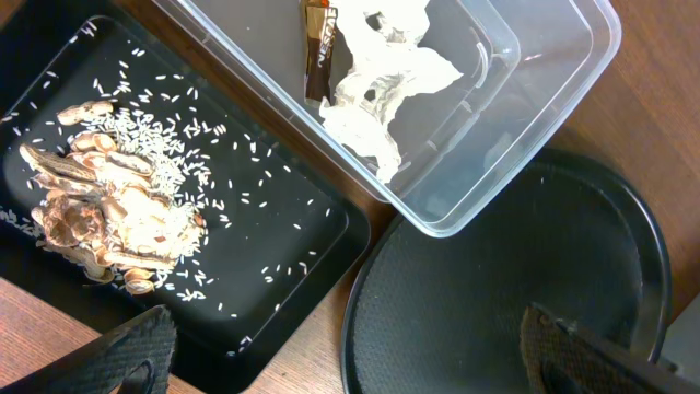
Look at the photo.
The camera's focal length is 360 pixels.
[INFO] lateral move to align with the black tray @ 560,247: Right by 21.7 centimetres
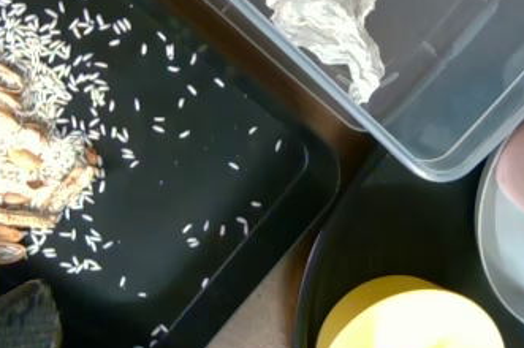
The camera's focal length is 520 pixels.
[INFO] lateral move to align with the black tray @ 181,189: Left by 7.7 centimetres
